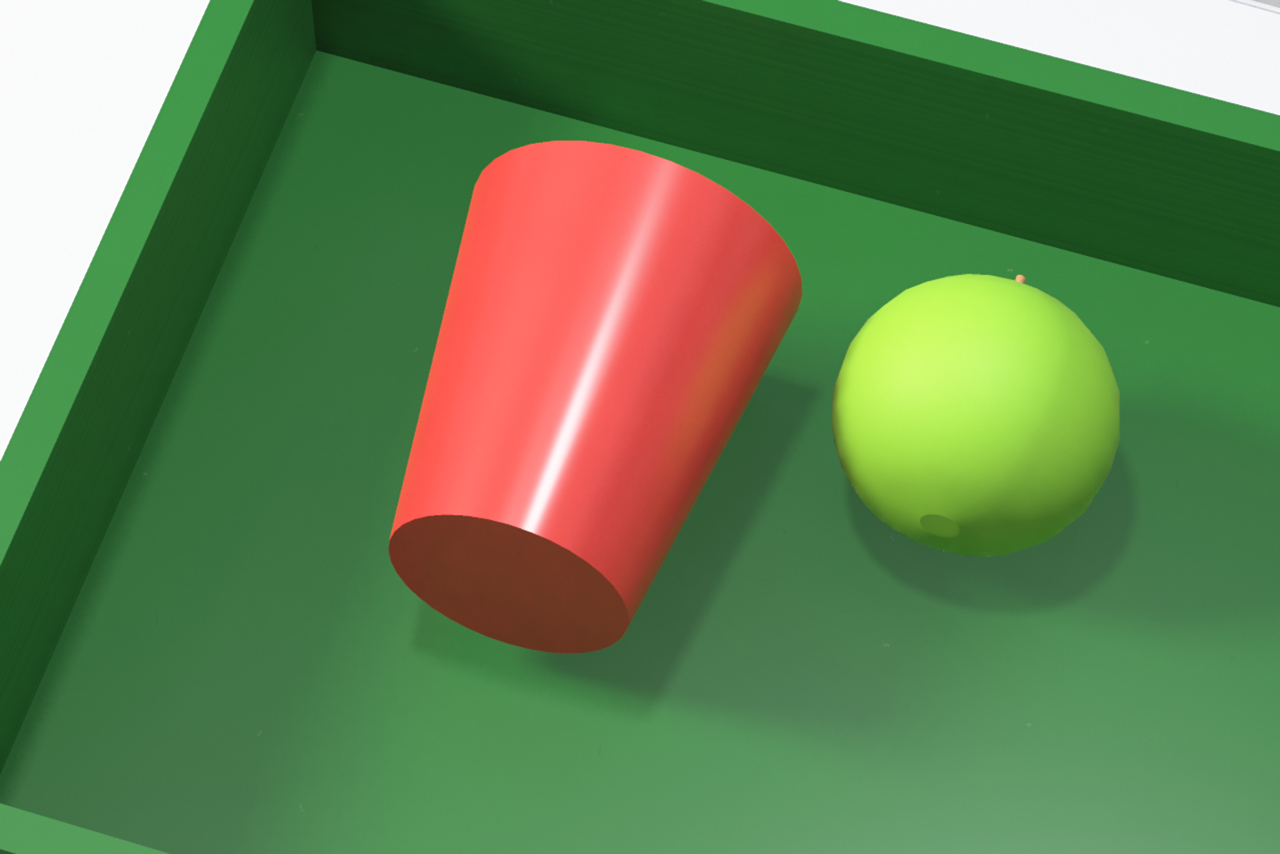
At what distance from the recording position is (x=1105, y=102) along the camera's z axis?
3.854 feet

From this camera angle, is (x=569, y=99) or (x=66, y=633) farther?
(x=569, y=99)

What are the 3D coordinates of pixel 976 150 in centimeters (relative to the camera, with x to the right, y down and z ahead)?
(9.1, -7.5, 121.0)

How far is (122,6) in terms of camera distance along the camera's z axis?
128.1cm

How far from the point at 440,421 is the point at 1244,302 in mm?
241

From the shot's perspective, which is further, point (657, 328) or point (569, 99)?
point (569, 99)

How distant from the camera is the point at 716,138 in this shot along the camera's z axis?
4.082ft

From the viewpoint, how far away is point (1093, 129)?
3.887ft

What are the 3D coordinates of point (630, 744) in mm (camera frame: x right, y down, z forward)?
(-2, 82, 1158)

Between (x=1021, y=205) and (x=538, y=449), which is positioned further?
(x=1021, y=205)

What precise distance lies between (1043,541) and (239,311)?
232 millimetres

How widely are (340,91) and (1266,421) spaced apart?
0.906 ft

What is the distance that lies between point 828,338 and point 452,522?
0.511ft

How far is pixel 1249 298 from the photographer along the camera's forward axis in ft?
4.030

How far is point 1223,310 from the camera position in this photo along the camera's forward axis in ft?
4.025

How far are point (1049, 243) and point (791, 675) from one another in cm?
15.3

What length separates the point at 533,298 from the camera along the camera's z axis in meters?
1.129

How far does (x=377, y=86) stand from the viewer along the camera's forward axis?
4.146 feet

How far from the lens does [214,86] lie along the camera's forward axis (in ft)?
3.858

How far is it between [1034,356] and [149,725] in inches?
9.77

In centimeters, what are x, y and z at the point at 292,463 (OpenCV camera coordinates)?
(-9.3, 1.0, 120.1)
